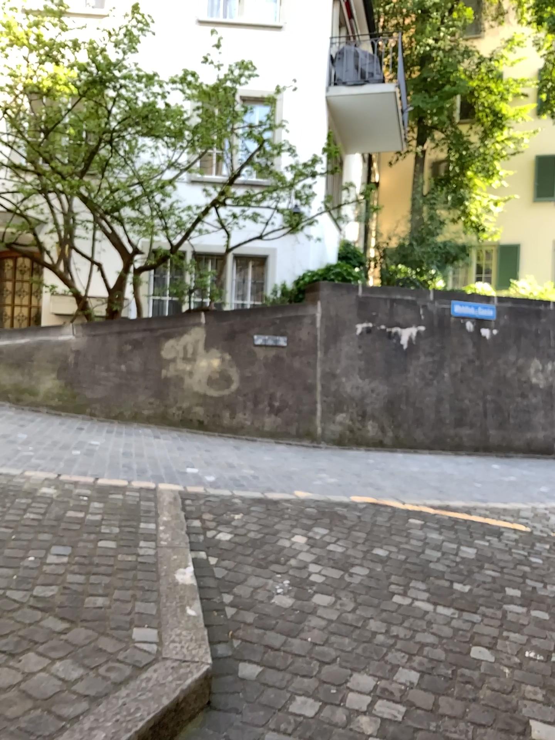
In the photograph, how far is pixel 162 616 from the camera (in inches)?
88.6

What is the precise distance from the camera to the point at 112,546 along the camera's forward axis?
2822 mm

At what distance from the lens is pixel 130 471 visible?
449 centimetres

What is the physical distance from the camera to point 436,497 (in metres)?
4.80

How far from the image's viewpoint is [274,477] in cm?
488

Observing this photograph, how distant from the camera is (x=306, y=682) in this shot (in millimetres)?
2109

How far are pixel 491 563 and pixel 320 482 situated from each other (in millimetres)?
1787

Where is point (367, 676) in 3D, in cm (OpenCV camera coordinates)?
(31, 107, 215)

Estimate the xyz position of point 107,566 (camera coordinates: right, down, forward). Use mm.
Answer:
(-718, 831, 2598)

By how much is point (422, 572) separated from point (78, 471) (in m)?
2.44

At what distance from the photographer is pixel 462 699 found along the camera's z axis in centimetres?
204

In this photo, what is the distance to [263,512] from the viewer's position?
378 centimetres

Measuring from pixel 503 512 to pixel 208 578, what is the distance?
2586mm

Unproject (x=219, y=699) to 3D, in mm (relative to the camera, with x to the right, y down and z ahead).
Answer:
(-192, 1078, 2020)

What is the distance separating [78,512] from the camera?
10.6 feet

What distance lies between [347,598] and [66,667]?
1.29m
